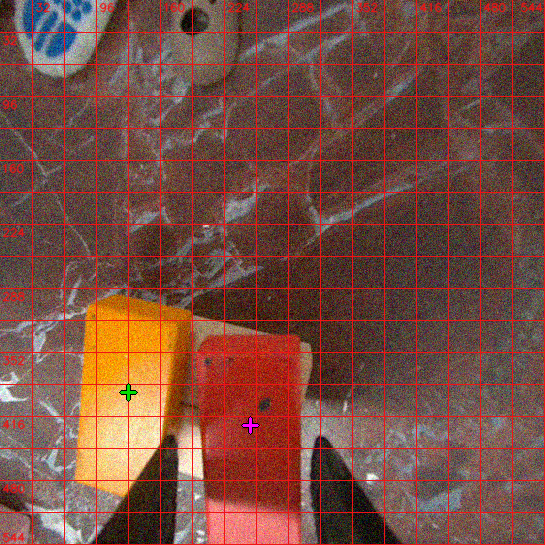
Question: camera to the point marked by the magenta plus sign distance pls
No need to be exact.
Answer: The camera is 9 centimetres from the point marked by the magenta plus sign.

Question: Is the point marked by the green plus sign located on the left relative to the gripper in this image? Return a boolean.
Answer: True

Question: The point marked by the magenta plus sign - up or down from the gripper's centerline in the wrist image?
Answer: Camera frame says up.

